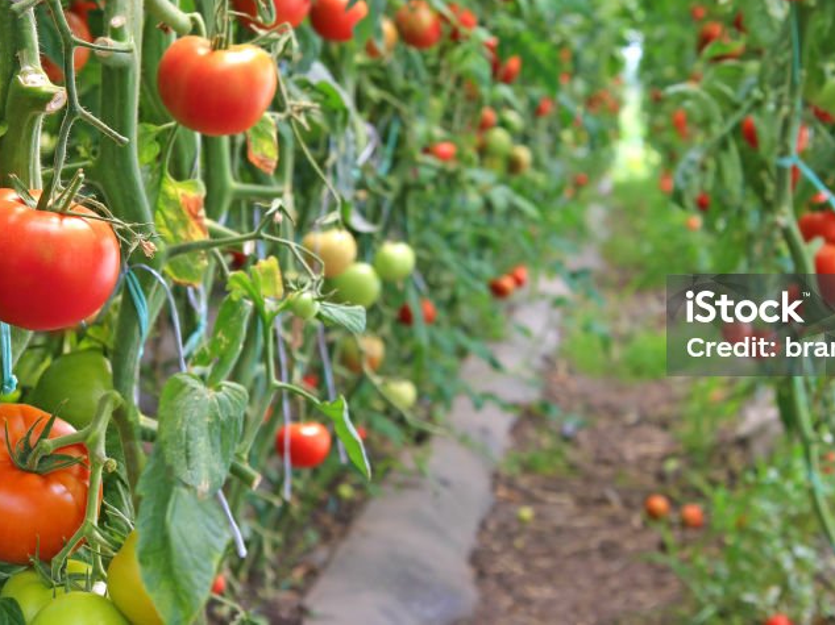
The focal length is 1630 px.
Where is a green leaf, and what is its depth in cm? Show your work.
Position in the image: (200, 430)
Edge pixels: (199, 494), (200, 380)
Apparent size = √((200 − 199)² + (494 − 380)²) = 114 px
Real size ≈ 6.0 cm
Depth = focal length × real size ÷ apparent size = 1630 × 6.0 ÷ 114 = 85.8 cm
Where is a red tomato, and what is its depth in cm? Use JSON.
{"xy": [34, 262], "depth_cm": 85.9}
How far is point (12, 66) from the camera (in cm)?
93.0
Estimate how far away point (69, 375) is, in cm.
107.1
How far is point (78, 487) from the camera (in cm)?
94.5
